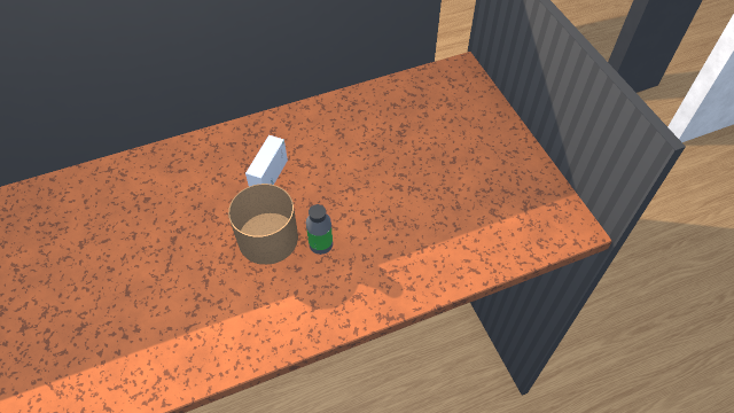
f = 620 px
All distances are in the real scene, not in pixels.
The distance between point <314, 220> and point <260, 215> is 16 cm.
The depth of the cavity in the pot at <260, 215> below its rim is 9 cm.
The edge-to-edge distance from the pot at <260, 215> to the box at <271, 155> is 4 cm.
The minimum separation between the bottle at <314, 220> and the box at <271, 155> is 13 cm.
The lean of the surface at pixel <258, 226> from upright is 90°.
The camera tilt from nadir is 35°.
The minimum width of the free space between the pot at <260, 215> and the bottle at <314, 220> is 2 cm.
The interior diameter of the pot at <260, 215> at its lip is 11 cm.
